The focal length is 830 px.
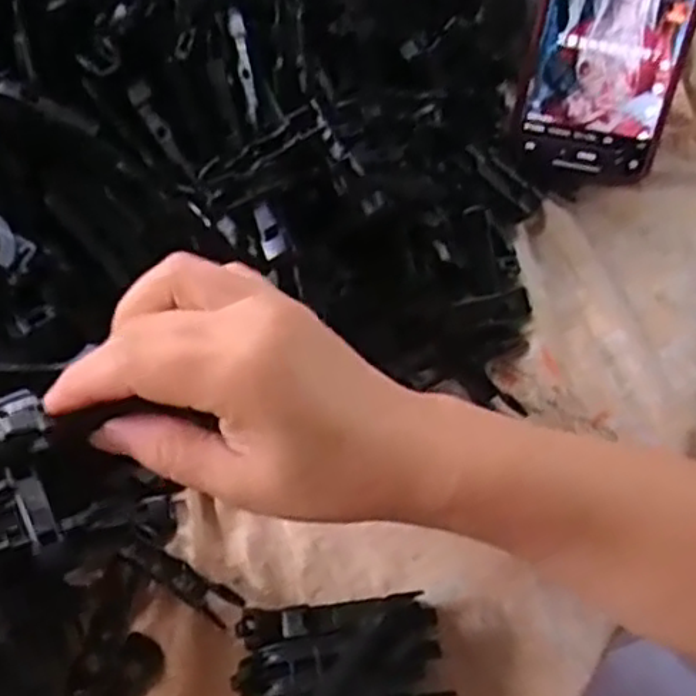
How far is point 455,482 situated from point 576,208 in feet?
0.706

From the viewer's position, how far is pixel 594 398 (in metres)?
0.385

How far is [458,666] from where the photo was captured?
1.057 ft

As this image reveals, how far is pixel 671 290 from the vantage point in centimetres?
41.3

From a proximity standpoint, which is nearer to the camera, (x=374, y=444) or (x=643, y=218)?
(x=374, y=444)

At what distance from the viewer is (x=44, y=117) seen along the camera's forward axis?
323mm

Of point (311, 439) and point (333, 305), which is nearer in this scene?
point (311, 439)

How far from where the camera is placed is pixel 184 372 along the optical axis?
0.257 m

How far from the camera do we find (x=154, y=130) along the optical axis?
0.343 m

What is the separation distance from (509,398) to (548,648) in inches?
4.25

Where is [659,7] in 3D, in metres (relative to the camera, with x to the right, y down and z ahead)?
(0.146, -0.159, 0.399)

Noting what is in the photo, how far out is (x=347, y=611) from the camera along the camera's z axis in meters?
0.313

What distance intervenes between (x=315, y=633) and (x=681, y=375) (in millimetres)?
211

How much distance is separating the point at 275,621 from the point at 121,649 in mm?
60

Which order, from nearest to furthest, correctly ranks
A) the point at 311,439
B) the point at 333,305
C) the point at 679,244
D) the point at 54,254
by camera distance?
the point at 311,439 < the point at 54,254 < the point at 333,305 < the point at 679,244

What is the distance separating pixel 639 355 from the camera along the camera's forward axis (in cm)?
39.4

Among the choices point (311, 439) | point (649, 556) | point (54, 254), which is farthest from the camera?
point (54, 254)

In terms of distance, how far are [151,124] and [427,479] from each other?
186 millimetres

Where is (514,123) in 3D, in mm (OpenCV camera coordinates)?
(87, -117, 441)

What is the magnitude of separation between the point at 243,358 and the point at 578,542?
0.140m

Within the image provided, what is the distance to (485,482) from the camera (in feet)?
0.923

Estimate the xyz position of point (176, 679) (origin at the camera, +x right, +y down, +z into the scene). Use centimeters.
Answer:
(-6.5, 12.5, 30.5)

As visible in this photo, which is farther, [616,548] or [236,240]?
[236,240]
